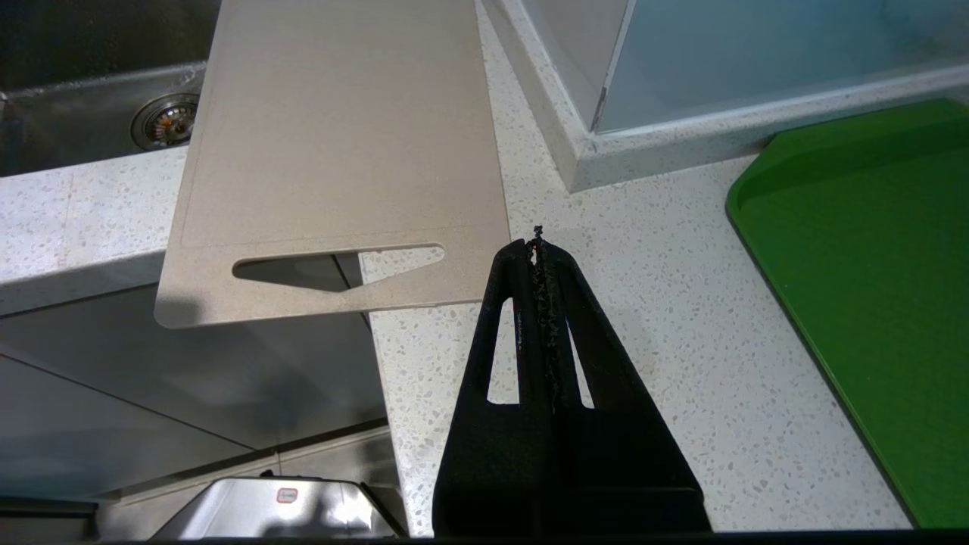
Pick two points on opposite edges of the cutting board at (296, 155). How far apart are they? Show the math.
Actual span ≈ 24.9 cm
Endpoints: (186, 165), (494, 138)
Apparent span = √((494 - 186)² + (165 - 138)²) = 309 px
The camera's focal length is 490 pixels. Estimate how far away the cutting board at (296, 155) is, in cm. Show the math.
Depth = focal length × actual span / apparent span = 490 × 24.9 / 309 = 39.5 cm
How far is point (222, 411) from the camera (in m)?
0.72
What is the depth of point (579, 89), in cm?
35.6
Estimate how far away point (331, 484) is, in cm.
80.9
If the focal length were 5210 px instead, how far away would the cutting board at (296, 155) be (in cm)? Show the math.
Depth = focal length × actual span / apparent span = 5210 × 24.9 / 309 = 419.8 cm
